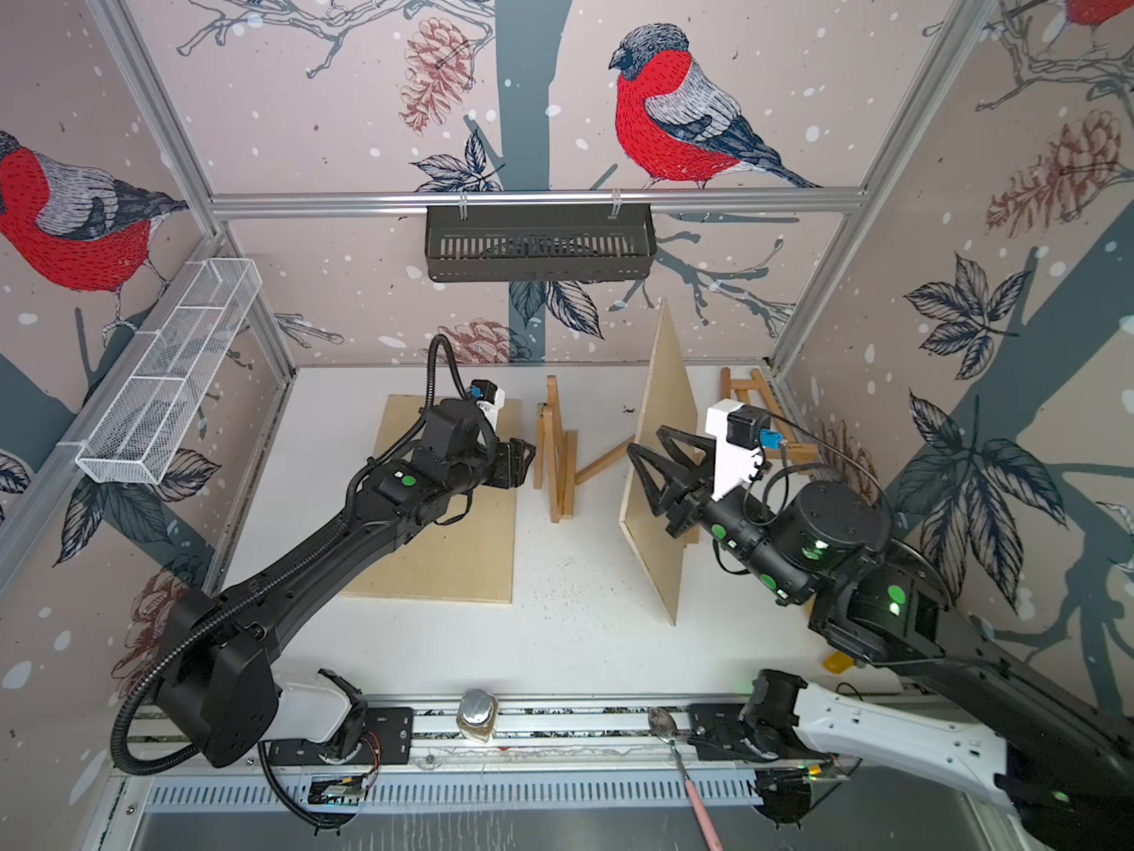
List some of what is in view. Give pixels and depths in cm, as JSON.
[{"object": "white wire mesh basket", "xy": [135, 439], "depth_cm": 71.1}, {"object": "green circuit board", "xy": [351, 791], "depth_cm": 71.1}, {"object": "pink handled spoon", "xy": [660, 720], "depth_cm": 77.3}, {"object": "black hanging basket", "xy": [589, 242], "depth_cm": 95.4}]
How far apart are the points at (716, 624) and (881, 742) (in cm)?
29.3
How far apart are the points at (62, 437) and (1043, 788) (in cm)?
109.6
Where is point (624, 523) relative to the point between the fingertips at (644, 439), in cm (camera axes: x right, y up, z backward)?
-1.1, -10.5, -5.0
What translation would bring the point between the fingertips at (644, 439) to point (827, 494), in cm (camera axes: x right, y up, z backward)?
10.5, -3.6, 15.9
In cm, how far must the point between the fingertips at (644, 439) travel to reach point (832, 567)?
21.3
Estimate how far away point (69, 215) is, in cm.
68.0
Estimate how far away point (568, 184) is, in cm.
95.1
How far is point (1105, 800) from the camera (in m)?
0.403
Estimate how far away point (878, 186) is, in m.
0.905
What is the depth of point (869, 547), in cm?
38.9
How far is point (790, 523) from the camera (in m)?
0.421
